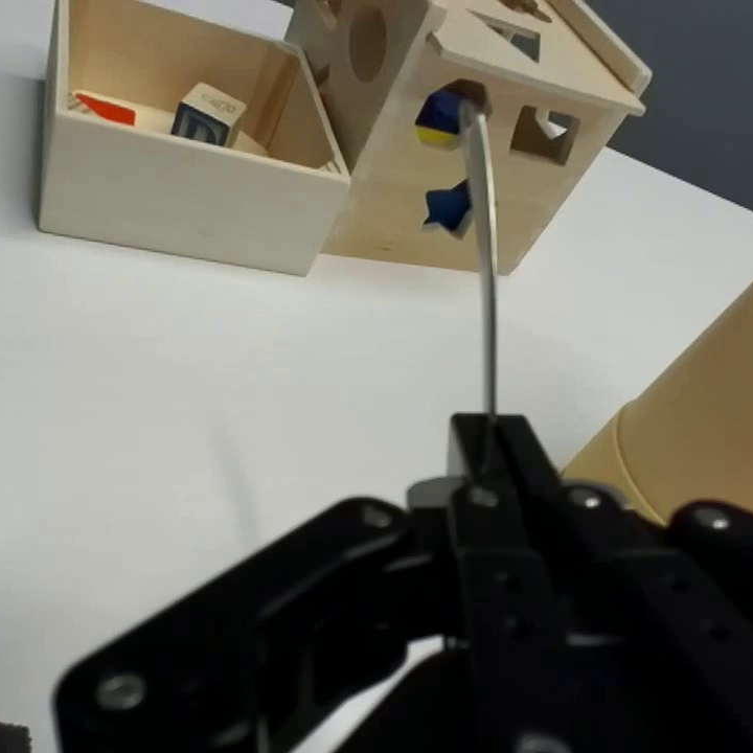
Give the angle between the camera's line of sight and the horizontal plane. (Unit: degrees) 40°
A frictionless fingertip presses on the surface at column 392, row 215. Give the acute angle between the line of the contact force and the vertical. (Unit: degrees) 89°
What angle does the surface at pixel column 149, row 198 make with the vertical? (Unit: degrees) 1°
